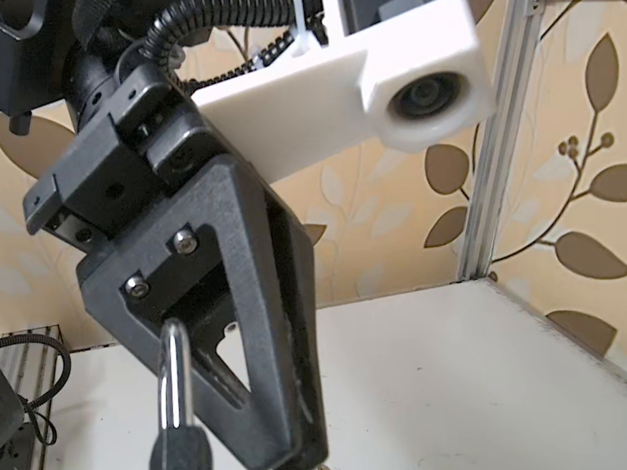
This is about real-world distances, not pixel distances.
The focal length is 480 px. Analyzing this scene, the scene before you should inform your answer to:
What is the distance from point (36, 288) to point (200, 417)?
0.669m

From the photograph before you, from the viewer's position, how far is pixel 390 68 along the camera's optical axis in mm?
155

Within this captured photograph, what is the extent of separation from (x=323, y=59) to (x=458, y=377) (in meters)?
0.592

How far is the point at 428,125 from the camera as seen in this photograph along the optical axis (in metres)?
0.175

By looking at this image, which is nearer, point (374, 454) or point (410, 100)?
point (410, 100)

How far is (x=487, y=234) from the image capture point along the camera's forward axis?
0.928 meters

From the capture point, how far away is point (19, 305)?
2.192 feet

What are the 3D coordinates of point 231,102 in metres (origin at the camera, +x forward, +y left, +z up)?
(0.162, 0.028, 0.041)

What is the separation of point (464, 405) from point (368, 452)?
0.145 meters

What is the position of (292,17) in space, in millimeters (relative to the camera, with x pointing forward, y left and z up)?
(173, 9, 69)

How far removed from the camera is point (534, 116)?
834 millimetres

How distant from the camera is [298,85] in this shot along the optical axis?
16.1 centimetres

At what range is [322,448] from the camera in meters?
0.137

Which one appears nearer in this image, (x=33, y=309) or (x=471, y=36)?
(x=471, y=36)

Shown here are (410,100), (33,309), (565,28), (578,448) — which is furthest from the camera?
(565,28)

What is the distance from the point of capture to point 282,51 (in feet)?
0.542

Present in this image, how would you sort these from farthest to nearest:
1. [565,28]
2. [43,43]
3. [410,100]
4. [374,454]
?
[565,28] → [374,454] → [43,43] → [410,100]

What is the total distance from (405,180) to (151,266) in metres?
0.745

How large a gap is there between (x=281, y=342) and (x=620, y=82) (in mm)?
709

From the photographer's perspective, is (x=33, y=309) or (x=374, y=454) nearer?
(x=374, y=454)

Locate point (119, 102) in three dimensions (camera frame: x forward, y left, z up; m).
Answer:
(0.144, 0.060, 0.039)

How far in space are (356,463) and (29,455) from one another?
1.211 feet

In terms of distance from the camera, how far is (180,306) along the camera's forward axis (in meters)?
0.172
